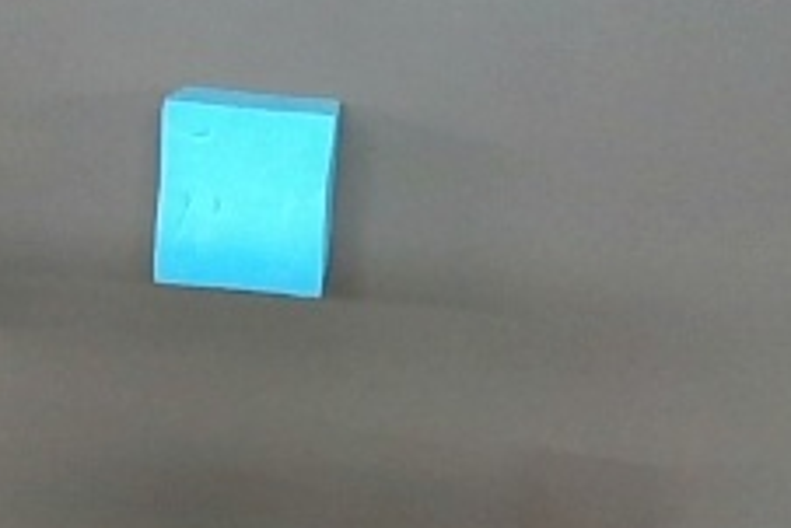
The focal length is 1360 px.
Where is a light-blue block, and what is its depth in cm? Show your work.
Position in the image: (246, 162)
Edge pixels: (238, 288), (252, 93)
Size in the image = √((252 − 238)² + (288 − 93)²) = 196 px
True size ≈ 6.5 cm
Distance = focal length × true size / size in the image = 1360 × 6.5 / 196 = 45.1 cm
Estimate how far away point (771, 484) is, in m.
0.534
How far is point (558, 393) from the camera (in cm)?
52.6
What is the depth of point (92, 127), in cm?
50.5
